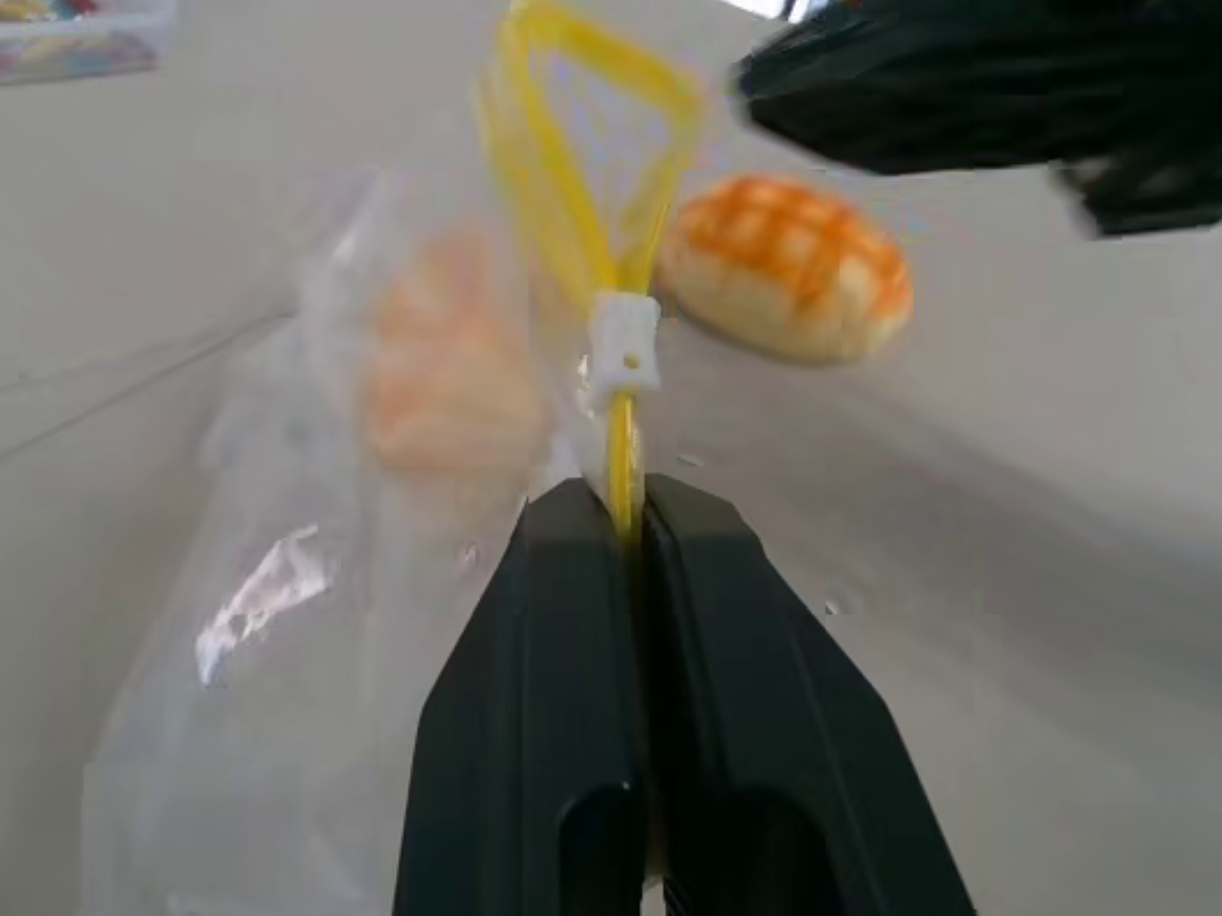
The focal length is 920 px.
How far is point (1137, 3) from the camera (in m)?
0.156
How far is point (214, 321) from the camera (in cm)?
27.0
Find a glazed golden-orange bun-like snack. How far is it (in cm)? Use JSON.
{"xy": [768, 260], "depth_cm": 30.0}
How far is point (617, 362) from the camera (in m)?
0.094
